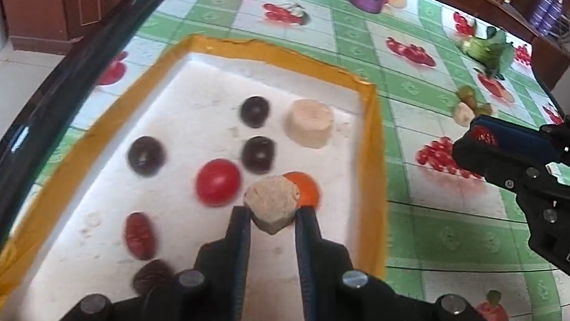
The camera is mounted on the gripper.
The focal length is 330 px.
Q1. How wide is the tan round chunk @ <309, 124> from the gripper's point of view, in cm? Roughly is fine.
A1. The estimated width of the tan round chunk @ <309, 124> is 4 cm.

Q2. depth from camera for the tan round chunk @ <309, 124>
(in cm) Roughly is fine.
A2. The tan round chunk @ <309, 124> has a depth from the camera of 26 cm.

